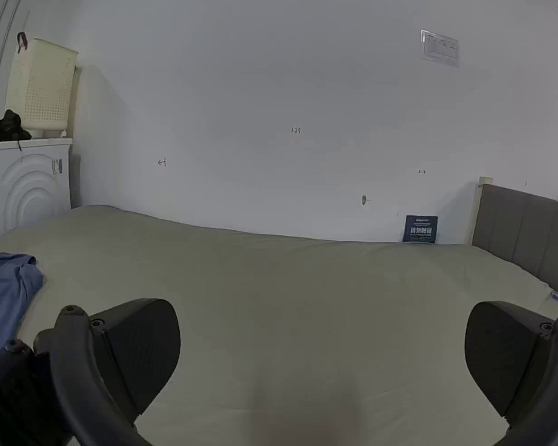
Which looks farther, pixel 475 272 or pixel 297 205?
pixel 297 205

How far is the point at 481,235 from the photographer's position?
939 mm

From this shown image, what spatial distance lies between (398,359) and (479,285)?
17.84 inches

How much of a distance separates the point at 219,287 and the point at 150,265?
0.245 meters

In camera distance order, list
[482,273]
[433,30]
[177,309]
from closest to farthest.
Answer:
1. [177,309]
2. [482,273]
3. [433,30]

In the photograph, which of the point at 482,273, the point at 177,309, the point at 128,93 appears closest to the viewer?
the point at 177,309

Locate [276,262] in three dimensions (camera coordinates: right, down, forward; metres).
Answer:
(-0.011, 0.135, 0.867)

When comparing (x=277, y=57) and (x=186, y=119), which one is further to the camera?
(x=186, y=119)

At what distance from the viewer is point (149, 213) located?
4.098ft

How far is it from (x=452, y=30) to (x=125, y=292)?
67.03 inches

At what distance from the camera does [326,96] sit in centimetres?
100.6

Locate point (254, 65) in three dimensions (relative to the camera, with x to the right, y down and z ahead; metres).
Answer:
(-0.136, -0.688, 0.998)

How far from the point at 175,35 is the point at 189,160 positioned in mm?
638

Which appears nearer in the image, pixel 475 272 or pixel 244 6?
pixel 475 272

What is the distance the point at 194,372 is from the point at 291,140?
94.1 centimetres

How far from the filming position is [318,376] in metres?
0.408

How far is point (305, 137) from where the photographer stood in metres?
1.066

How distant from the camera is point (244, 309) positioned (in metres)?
0.594

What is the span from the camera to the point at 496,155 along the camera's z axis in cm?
97.7

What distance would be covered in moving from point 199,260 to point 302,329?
43.5cm

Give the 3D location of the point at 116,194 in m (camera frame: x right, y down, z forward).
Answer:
(-0.895, -0.113, 1.248)

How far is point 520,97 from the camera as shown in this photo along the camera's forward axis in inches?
33.80

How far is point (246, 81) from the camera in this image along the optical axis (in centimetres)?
102.3
